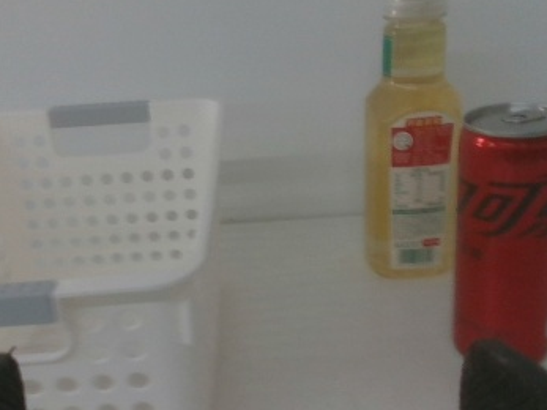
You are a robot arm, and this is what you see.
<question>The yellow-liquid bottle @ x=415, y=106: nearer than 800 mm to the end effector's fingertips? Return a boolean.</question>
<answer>true</answer>
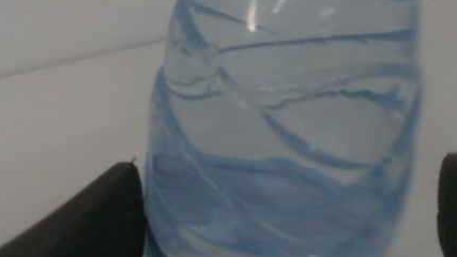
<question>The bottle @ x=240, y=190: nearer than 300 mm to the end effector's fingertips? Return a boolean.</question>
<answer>true</answer>
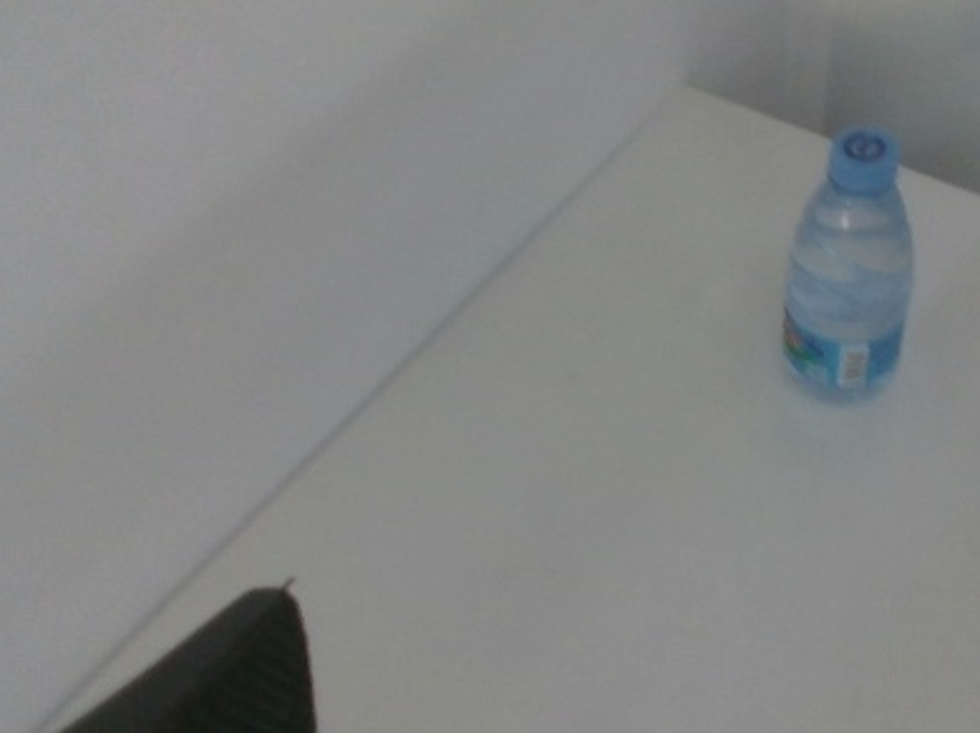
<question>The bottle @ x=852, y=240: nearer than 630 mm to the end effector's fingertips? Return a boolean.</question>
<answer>true</answer>
